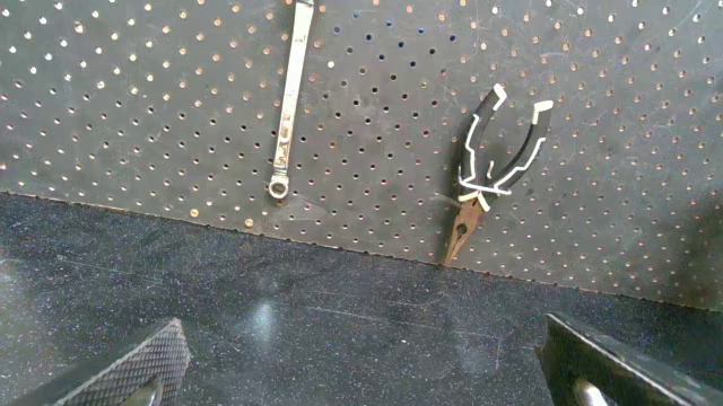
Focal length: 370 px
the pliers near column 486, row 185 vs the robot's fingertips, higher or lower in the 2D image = higher
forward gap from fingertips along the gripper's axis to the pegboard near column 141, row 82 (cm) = 22.7
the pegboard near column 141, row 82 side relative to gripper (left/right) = left
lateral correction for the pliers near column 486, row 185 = right
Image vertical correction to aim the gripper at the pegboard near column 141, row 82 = up
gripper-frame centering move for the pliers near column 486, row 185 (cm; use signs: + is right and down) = [9.9, 5.3]
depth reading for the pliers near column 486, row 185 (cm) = 31.6
